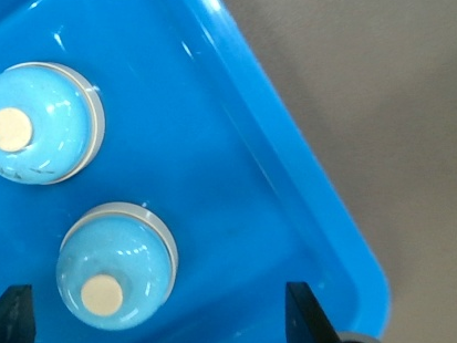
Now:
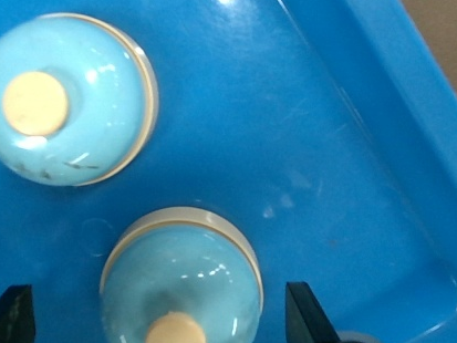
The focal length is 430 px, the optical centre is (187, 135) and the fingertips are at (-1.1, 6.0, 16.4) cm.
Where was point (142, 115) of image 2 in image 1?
[88, 135]
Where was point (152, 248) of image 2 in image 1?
[92, 230]
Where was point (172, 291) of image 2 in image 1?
[103, 260]
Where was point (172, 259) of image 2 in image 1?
[104, 238]
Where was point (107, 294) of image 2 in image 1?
[60, 262]
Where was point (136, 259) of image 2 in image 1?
[81, 238]
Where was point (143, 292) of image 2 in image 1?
[83, 261]
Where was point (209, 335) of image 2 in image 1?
[126, 291]
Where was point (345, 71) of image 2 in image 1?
[234, 109]
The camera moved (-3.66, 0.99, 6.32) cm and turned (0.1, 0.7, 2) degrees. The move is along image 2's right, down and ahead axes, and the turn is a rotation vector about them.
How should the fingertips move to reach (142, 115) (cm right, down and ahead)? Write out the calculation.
Same point in image 1: (88, 135)
Lens distortion: small
Corrected for the turn = (88, 135) rotated by (-0.1, -0.7, -2) degrees = (83, 139)
Shift in x = 83 − 142 = -59 px
Pixels from centre = 83 − 187 = -104 px
Depth = (focal length × move right − pixels from centre × move ahead) ÷ shift = (430 × (-3.66) − (-104) × 6.32) ÷ (-59) = (-1573.8 − (-657.28)) ÷ (-59) = -916.52 ÷ (-59) = 15.5 cm
Right of the camera = (x − centre x) × depth ÷ focal length = (142 − 187) × 15.5 ÷ 430 = -1.6 cm
Down from the camera = (y − centre y) × depth ÷ focal length = (115 − 135) × 15.5 ÷ 430 = -0.7 cm
From the fingertips = (right, down, depth) − fingertips = (-1.6, -0.7, 15.5) − (-1.1, 6.0, 16.4) = (-0.5, -6.7, -0.9) cm
If I closed now, would that point be between the fingertips? no
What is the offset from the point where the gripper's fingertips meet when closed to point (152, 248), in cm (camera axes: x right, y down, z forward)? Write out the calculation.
Same point in image 1: (92, 230)
Lens distortion: small
Corrected for the turn = (92, 230) rotated by (-0.1, -0.7, -2) degrees = (90, 234)
Shift in x = 90 − 152 = -62 px
Pixels from centre = 90 − 187 = -97 px
Depth = (focal length × move right − pixels from centre × move ahead) ÷ shift = (430 × (-3.66) − (-97) × 6.32) ÷ (-62) = (-1573.8 − (-613.04)) ÷ (-62) = -960.76 ÷ (-62) = 15.5 cm
Right of the camera = (x − centre x) × depth ÷ focal length = (152 − 187) × 15.5 ÷ 430 = -1.3 cm
Down from the camera = (y − centre y) × depth ÷ focal length = (248 − 135) × 15.5 ÷ 430 = 4.1 cm
From the fingertips = (right, down, depth) − fingertips = (-1.3, 4.1, 15.5) − (-1.1, 6.0, 16.4) = (-0.2, -1.9, -0.9) cm
If I closed now, would that point be between the fingertips? no
